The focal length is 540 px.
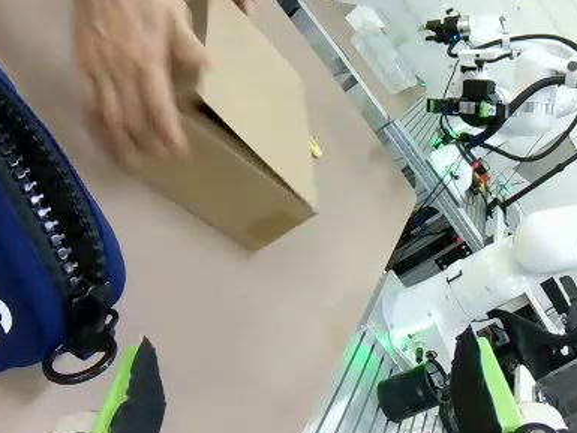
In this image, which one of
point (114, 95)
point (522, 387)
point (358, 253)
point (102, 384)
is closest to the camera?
point (102, 384)

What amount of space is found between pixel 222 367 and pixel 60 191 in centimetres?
23.5

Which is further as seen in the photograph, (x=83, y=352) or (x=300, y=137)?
(x=300, y=137)

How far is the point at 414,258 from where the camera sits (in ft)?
7.790

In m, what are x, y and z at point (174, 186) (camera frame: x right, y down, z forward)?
(-0.106, -0.028, 0.500)

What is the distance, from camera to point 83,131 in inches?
18.35

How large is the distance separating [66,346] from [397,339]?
31.05 inches

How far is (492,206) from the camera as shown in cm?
240.7

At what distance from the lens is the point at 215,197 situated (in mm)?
510

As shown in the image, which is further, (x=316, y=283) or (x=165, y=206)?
(x=316, y=283)

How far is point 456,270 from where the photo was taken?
96.6 cm

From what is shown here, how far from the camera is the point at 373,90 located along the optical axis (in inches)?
77.79

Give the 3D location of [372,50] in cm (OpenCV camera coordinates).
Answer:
(34.7, -67.7, 213.5)

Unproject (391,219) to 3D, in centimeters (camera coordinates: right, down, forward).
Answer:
(17.9, 0.6, 92.8)

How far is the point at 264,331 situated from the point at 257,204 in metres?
0.124

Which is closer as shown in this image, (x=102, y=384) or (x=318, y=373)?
(x=102, y=384)

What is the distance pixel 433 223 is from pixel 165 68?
7.044 ft

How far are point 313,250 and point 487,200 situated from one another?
1964 mm

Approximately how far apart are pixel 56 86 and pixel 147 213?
14.9 centimetres

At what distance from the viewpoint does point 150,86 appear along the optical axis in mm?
410

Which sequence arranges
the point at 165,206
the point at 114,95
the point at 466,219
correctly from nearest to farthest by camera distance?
the point at 114,95 < the point at 165,206 < the point at 466,219

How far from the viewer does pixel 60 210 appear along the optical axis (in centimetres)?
27.8

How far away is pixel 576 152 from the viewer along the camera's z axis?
2242mm
